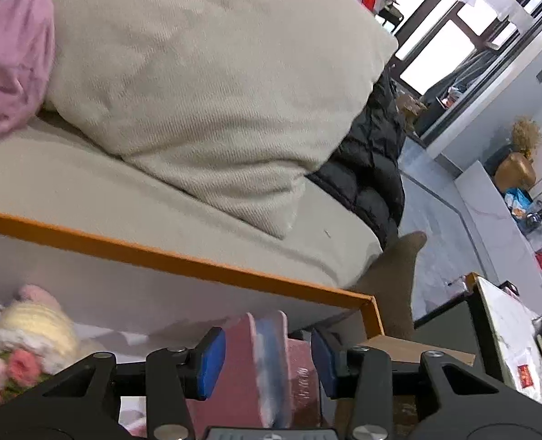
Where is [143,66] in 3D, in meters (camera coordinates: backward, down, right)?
(-0.299, -0.157, -0.126)

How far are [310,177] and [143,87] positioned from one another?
0.892 ft

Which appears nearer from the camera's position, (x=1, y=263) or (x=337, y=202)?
(x=1, y=263)

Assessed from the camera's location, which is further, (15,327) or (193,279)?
(193,279)

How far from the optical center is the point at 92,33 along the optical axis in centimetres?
27.6

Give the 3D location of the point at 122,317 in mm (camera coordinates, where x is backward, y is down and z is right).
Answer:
(-202, 63, -99)

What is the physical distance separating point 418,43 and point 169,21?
3746 mm

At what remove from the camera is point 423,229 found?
1.686m

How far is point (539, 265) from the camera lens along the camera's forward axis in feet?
5.678

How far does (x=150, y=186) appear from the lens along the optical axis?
322mm

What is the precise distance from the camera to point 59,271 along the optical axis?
15.4 cm

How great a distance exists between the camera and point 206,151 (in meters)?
0.335

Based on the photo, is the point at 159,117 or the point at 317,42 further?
the point at 317,42

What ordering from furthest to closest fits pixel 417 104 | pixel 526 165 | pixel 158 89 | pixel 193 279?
pixel 417 104 > pixel 526 165 > pixel 158 89 > pixel 193 279

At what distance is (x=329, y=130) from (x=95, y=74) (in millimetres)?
275

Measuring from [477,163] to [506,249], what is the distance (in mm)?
845

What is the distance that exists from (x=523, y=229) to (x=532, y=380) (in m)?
1.835

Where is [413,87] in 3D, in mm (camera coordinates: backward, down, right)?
(-3479, -1581, 1646)

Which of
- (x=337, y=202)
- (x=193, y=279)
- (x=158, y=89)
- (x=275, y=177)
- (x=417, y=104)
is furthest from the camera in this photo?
(x=417, y=104)

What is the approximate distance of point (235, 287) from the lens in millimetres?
188

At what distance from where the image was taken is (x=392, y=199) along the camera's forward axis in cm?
56.7

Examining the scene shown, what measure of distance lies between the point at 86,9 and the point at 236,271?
32.6 cm

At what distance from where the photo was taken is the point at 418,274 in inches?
54.33
